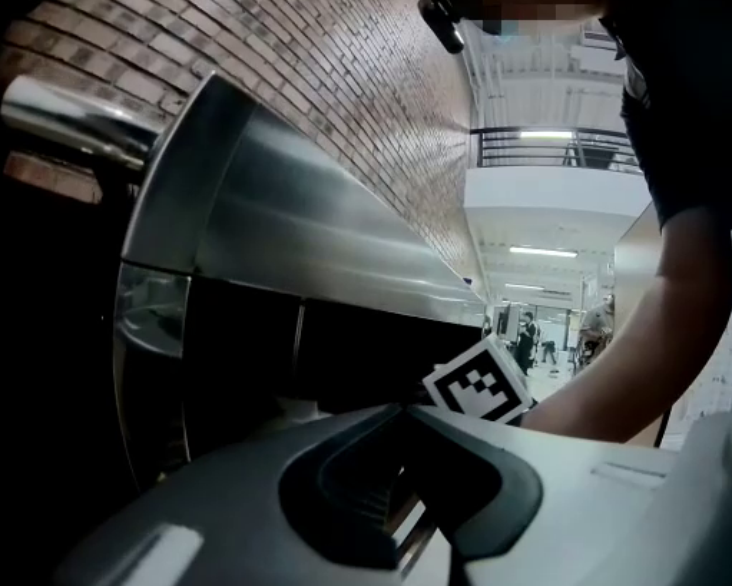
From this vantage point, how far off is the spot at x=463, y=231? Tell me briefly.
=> Measured from the camera, the spot at x=463, y=231 is 2.570 m away.
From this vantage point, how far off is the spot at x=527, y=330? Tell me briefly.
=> Measured from the camera, the spot at x=527, y=330 is 3.926 m away.
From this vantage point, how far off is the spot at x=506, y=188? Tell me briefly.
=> Measured from the camera, the spot at x=506, y=188 is 2.148 m away.
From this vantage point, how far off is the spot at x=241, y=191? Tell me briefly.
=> Measured from the camera, the spot at x=241, y=191 is 0.080 m away.
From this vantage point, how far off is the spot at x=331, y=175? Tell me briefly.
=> Measured from the camera, the spot at x=331, y=175 is 0.114 m away.
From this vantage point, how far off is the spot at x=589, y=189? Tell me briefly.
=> Measured from the camera, the spot at x=589, y=189 is 1.559 m away.
